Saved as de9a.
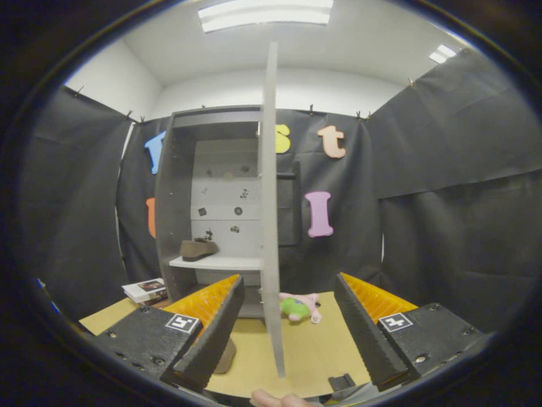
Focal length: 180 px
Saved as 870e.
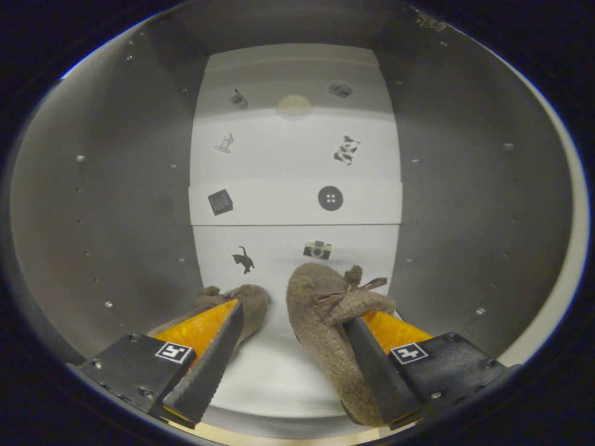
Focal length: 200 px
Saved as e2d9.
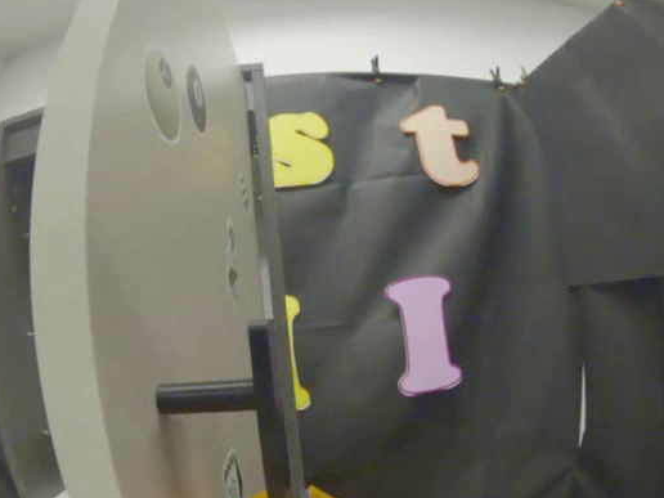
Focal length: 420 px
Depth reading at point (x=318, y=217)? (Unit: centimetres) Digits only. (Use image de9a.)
110.3
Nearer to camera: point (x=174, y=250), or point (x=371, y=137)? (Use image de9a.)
point (x=174, y=250)
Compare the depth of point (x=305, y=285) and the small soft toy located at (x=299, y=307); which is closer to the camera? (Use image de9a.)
small soft toy located at (x=299, y=307)
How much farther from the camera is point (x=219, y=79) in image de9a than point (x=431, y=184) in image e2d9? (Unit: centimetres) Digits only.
44.8
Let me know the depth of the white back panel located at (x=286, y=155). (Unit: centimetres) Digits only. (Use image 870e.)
27.2
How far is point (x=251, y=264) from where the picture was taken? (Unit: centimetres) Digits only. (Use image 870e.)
29.8
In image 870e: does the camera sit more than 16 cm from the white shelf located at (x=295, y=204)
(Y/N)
Y
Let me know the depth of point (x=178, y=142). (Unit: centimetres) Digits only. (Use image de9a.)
63.6
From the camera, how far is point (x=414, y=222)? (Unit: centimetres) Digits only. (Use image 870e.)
24.6
